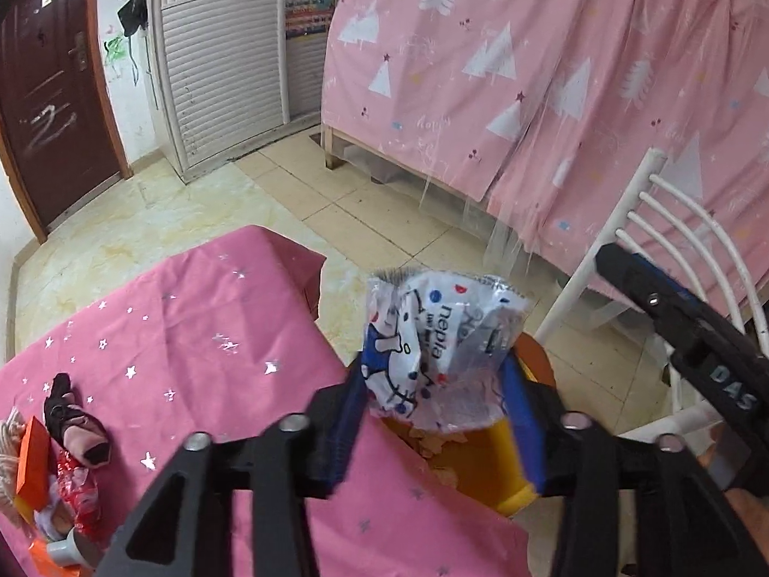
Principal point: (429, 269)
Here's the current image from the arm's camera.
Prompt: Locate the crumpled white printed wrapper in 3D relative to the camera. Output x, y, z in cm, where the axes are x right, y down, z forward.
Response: (0.1, 2.1, 11.0)

